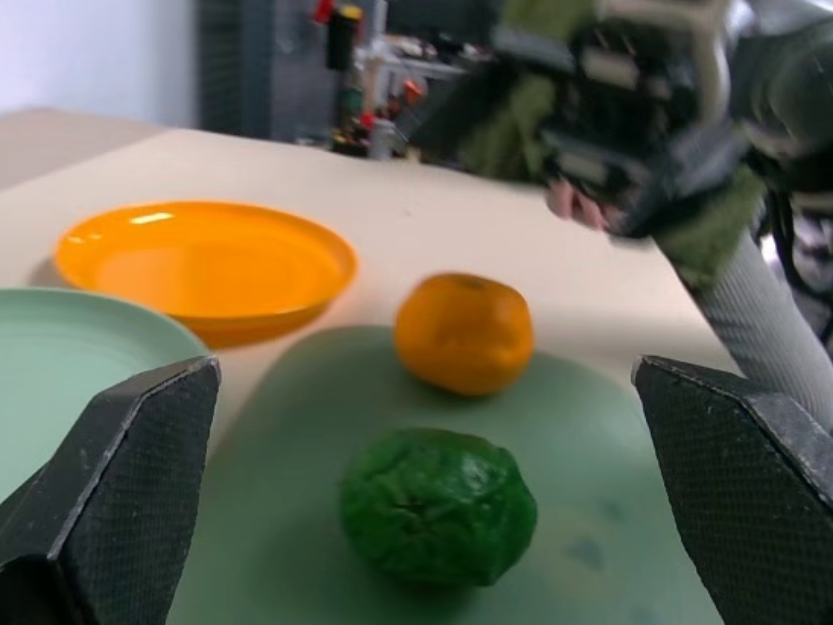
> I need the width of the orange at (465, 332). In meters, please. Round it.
0.07 meters.
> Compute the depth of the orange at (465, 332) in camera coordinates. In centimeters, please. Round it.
29 centimeters.
